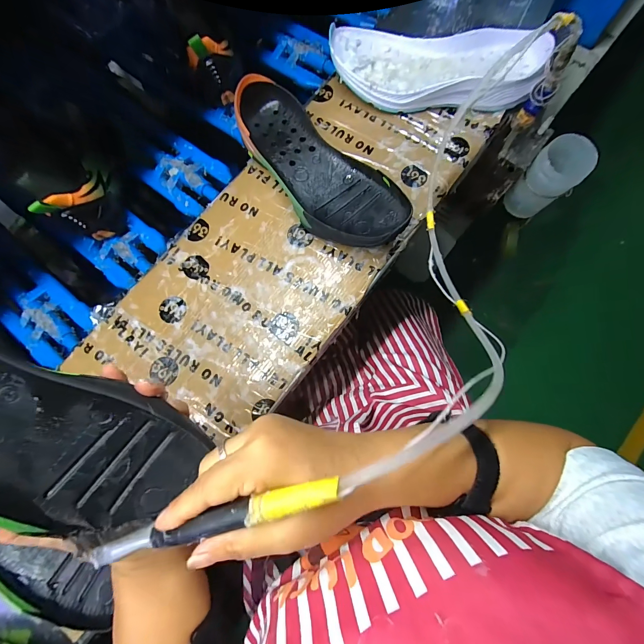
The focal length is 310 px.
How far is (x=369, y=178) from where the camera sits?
0.386 m

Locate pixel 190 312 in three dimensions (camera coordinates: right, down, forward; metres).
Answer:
(-0.162, -0.012, 0.385)

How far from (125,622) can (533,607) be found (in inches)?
10.59

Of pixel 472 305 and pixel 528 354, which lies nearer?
pixel 472 305

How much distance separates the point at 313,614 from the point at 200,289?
33.2cm

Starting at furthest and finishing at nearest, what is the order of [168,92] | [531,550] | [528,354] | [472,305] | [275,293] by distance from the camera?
[528,354]
[472,305]
[168,92]
[275,293]
[531,550]

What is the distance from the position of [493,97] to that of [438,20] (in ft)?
0.617

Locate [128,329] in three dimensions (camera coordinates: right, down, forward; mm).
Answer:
(-238, 9, 383)

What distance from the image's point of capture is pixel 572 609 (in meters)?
0.142

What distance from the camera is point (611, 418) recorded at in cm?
123.5

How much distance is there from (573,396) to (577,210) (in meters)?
0.788

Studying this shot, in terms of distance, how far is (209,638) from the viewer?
0.237 metres

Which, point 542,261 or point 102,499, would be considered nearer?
point 102,499

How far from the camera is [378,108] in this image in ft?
1.382

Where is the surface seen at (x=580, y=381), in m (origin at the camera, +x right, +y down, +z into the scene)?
(1.084, 0.252, 1.312)

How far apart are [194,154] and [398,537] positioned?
0.545m

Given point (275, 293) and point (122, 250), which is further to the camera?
point (122, 250)

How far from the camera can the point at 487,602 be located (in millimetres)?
149

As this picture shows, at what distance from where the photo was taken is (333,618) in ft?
0.561

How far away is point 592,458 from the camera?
0.746ft

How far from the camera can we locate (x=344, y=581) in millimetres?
187

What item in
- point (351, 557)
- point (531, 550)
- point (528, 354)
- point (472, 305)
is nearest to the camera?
point (531, 550)

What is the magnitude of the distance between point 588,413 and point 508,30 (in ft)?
4.784
